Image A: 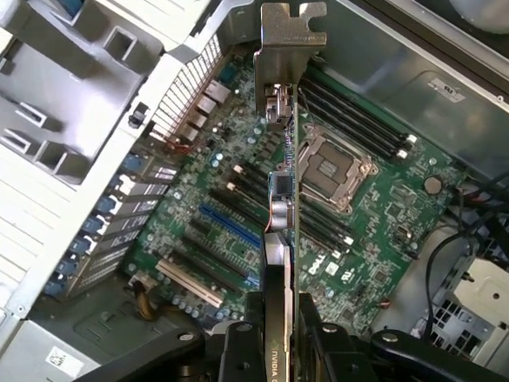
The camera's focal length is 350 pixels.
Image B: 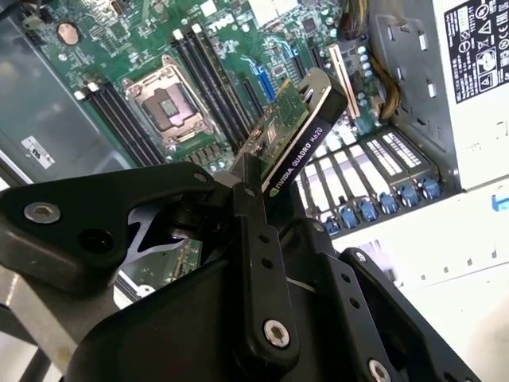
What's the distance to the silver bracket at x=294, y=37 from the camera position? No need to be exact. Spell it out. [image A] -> one hundred thirty-nine millimetres
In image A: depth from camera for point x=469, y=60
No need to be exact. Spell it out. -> two hundred forty-seven millimetres
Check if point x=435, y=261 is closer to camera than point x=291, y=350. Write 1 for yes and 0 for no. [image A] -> 0
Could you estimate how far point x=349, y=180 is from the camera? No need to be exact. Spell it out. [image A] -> three hundred ninety-four millimetres
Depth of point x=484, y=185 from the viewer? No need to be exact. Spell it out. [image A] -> three hundred ninety-six millimetres
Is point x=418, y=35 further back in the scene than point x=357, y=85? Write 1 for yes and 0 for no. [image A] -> 0
